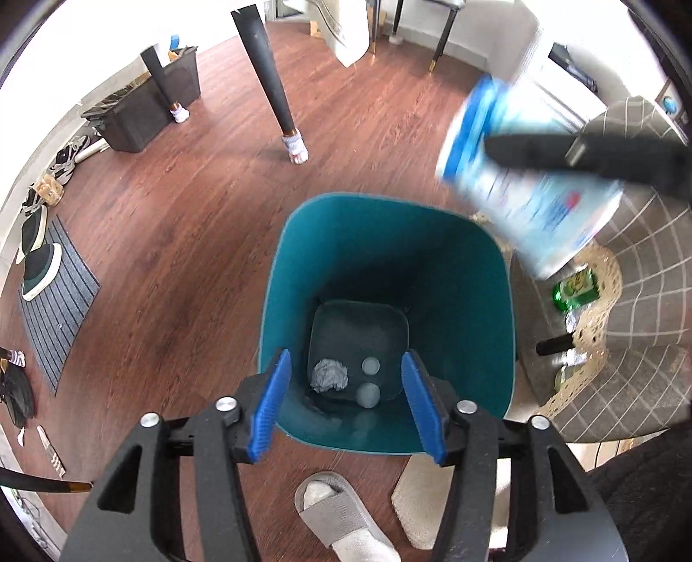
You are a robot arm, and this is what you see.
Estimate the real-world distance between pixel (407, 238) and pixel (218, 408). 270 mm
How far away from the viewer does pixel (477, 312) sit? 277 mm
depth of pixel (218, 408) 75 mm
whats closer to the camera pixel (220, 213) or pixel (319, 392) pixel (319, 392)
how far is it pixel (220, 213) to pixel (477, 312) 555 mm
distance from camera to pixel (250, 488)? 372 mm
